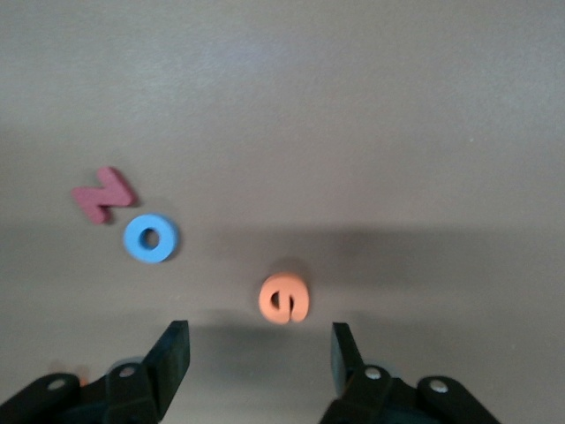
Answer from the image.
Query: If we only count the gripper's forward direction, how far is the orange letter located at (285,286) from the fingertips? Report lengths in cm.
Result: roughly 1.7 centimetres
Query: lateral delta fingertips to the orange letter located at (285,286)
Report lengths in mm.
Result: 11 millimetres to the right
